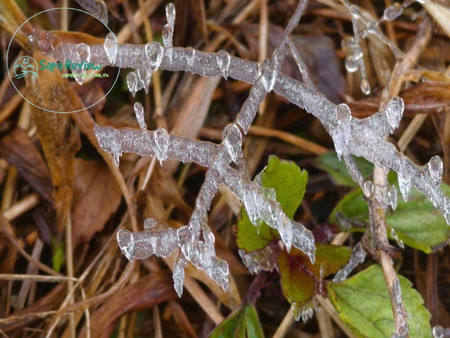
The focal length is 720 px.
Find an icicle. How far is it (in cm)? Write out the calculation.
Position in the image: (81, 61)
Opposite edges: (78, 83), (84, 43)
Size in pixels = √((84 − 78)² + (83 − 43)²) = 40 px
Real size ≈ 1.4 cm
Distance = focal length × real size ÷ size in pixels = 720 × 1.4 ÷ 40 = 25.2 cm
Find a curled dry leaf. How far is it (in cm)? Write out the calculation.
Position in the image: (92, 199)
Opposite edges: (86, 241), (98, 161)
Size in pixels = √((98 − 86)² + (241 − 161)²) = 81 px
Real size ≈ 3.1 cm
Distance = focal length × real size ÷ size in pixels = 720 × 3.1 ÷ 81 = 27.6 cm
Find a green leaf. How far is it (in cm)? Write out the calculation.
Position in the image: (284, 195)
Opposite edges: (246, 250), (295, 164)
Size in pixels = √((295 − 246)² + (250 − 164)²) = 99 px
Real size ≈ 3.3 cm
Distance = focal length × real size ÷ size in pixels = 720 × 3.3 ÷ 99 = 24.0 cm
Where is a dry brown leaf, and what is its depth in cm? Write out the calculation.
Position in the image: (55, 134)
Opposite edges: (40, 52), (60, 233)
Size in pixels = √((60 − 40)² + (233 − 52)²) = 182 px
Real size ≈ 6.6 cm
Distance = focal length × real size ÷ size in pixels = 720 × 6.6 ÷ 182 = 26.1 cm
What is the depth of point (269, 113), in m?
0.29
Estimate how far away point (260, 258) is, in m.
0.24
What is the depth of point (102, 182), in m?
0.27
